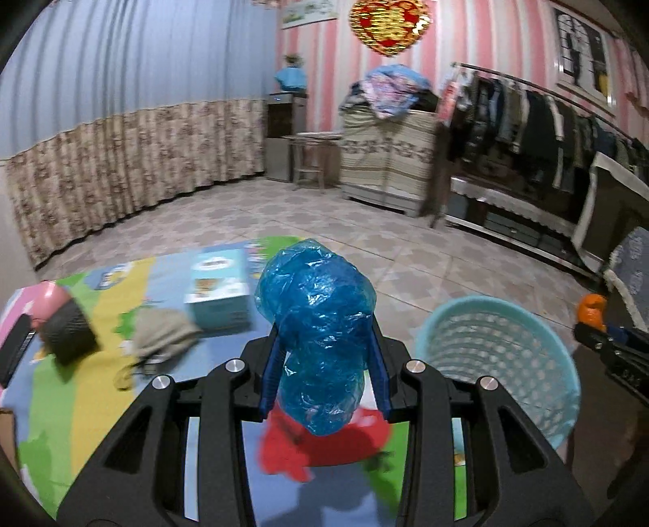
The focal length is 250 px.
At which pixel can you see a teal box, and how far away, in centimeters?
(219, 292), 25.6 centimeters

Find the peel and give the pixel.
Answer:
[592,310]

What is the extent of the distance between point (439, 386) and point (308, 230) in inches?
62.66

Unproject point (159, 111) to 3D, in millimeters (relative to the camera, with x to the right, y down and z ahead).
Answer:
(-1482, -1316, 1601)

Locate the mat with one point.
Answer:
(81, 389)

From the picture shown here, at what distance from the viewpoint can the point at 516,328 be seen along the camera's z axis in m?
0.288

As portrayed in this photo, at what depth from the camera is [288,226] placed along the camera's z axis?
5.448 feet

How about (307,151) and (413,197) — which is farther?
(307,151)

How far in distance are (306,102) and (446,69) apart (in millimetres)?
1543

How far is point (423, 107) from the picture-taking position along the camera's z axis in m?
1.629

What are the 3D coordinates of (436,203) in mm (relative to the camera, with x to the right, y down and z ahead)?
(968, -468, 1978)

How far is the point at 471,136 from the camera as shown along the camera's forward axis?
1.336 meters

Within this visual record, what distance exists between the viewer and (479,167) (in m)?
1.782

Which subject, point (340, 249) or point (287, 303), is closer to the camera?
point (287, 303)

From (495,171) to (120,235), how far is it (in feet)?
10.343

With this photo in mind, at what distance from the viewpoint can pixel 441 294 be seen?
1104 mm

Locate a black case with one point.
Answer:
(14, 352)

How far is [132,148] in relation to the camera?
1535 millimetres

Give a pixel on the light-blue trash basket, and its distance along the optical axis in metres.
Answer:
(499,365), 0.313 metres

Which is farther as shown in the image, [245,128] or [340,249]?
[245,128]

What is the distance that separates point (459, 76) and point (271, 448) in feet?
6.907

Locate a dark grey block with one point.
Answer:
(69, 333)

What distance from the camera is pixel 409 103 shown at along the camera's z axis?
1.561m
